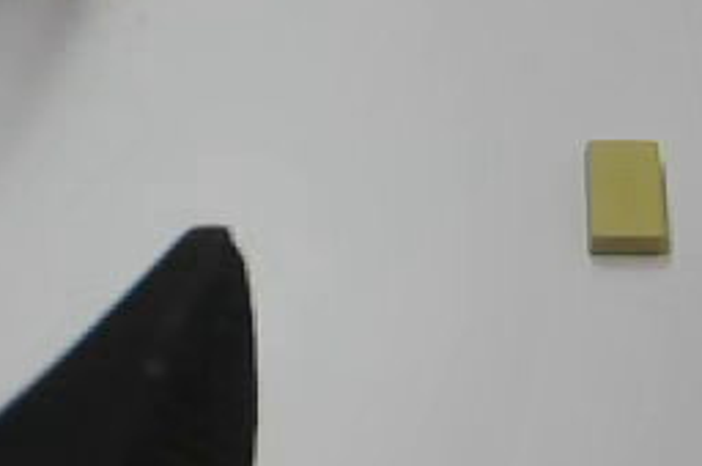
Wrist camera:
Is the eraser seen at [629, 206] closer to the image's right edge than to its left edge? Yes
Suppose a toy car drives from the eraser straight to the photo's left side. Does it have to cross the middle of the photo? Yes
